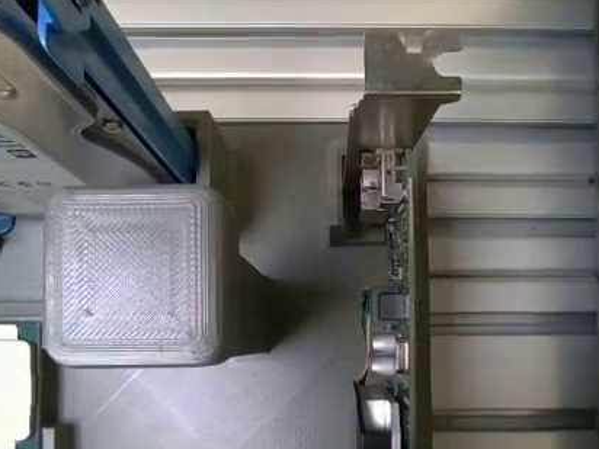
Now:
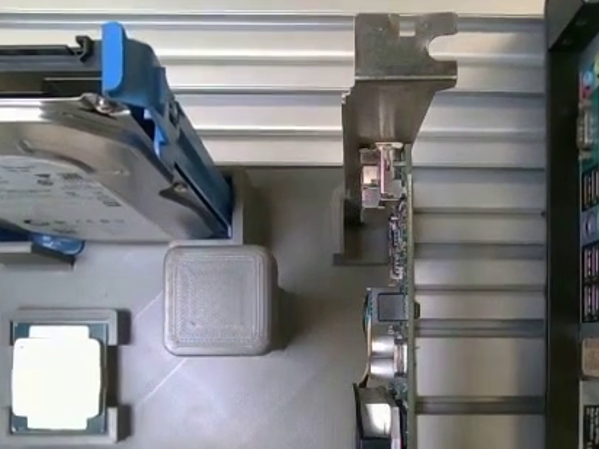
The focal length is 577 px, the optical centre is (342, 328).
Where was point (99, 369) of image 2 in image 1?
[30, 379]
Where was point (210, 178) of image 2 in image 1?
[161, 122]
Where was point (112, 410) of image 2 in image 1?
[48, 431]
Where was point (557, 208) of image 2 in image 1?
out of view
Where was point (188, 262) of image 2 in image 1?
[82, 211]
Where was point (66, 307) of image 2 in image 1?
out of view
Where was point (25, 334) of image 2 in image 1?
out of view
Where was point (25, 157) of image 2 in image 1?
out of view
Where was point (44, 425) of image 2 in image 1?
out of view
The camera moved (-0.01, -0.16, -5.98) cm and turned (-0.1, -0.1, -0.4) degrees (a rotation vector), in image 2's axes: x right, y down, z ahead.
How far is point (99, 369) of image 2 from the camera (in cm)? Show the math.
In image 1: (30, 379)
Lens distortion: small
With the camera's turn undone = (30, 379) rotated by (0.1, 0.1, 0.4) degrees = (31, 376)
Parallax in x = 31 - 99 = -68 px
Pixels from centre = 31 - 342 = -311 px
Depth = (focal length * move right - pixels from centre * move ahead) / parallax = (577 * (-0.01) - (-311) * (-5.98)) / (-68) = (-5.77 - 1859.78) / (-68) = -1865.55 / (-68) = 27.4 cm
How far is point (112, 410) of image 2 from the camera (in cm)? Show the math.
In image 1: (48, 431)
Lens distortion: small
With the camera's turn undone = (48, 431) rotated by (0.1, 0.1, 0.4) degrees = (49, 428)
Parallax in x = 49 - 112 = -63 px
Pixels from centre = 49 - 342 = -293 px
Depth = (focal length * move right - pixels from centre * move ahead) / parallax = (577 * (-0.01) - (-293) * (-5.98)) / (-63) = (-5.77 - 1752.14) / (-63) = -1757.91 / (-63) = 27.9 cm
